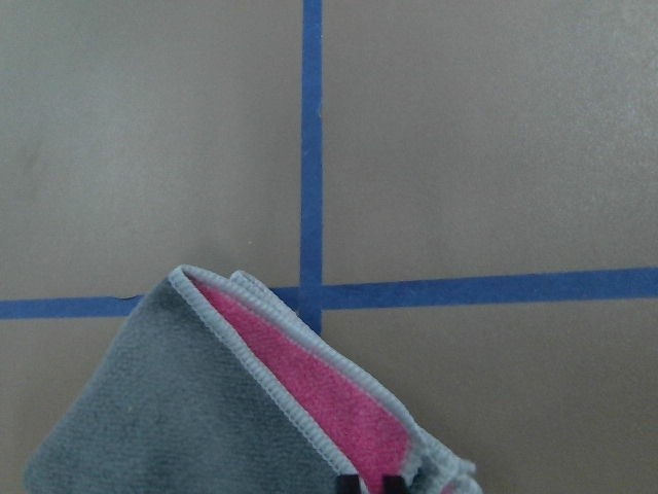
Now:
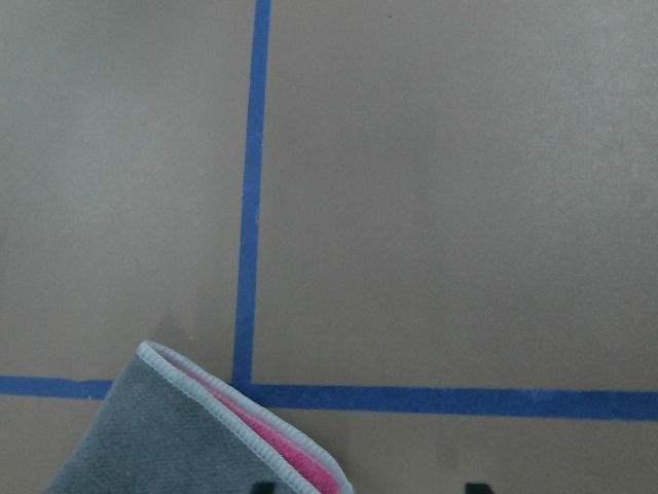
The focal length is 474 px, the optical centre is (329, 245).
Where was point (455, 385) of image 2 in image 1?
[565, 270]
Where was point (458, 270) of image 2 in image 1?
[560, 147]
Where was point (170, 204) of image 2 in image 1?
[219, 106]
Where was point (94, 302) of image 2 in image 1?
[137, 214]
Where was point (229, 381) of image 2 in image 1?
[294, 285]
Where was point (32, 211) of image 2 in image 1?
[64, 127]
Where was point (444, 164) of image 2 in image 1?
[537, 37]
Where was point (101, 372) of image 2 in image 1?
[148, 286]
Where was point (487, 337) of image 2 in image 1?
[600, 215]
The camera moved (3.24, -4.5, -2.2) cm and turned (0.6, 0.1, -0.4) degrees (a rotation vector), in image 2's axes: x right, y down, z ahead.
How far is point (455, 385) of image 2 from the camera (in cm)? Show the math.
In image 1: (565, 270)
Lens distortion: small
Corrected for the turn = (565, 270) rotated by (-0.6, -0.1, 0.4) degrees = (564, 277)
Shift in x = 564 − 455 = 109 px
Pixels from centre = 564 − 329 = 235 px
Depth = (focal length × move right − pixels from centre × move ahead) ÷ shift = (474 × 3.24 − 235 × (-2.2)) ÷ 109 = (1535.76 − (-517)) ÷ 109 = 2052.76 ÷ 109 = 18.8 cm
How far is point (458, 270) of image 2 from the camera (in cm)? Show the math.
In image 1: (560, 147)
Lens distortion: small
Corrected for the turn = (560, 147) rotated by (-0.6, -0.1, 0.4) degrees = (559, 154)
Shift in y = 154 − 270 = -116 px
Pixels from centre = 154 − 245 = -91 px
Depth = (focal length × move down − pixels from centre × move ahead) ÷ shift = (474 × (-4.5) − (-91) × (-2.2)) ÷ (-116) = (-2133 − 200.2) ÷ (-116) = -2333.2 ÷ (-116) = 20.1 cm
